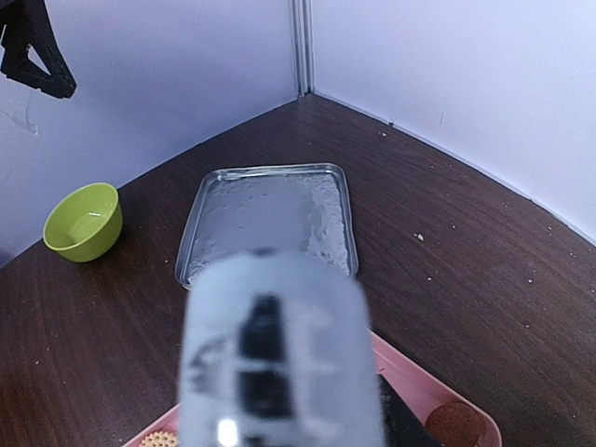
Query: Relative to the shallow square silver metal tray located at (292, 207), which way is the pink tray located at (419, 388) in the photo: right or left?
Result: right
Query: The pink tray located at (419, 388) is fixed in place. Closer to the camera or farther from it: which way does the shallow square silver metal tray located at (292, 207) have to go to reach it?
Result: closer
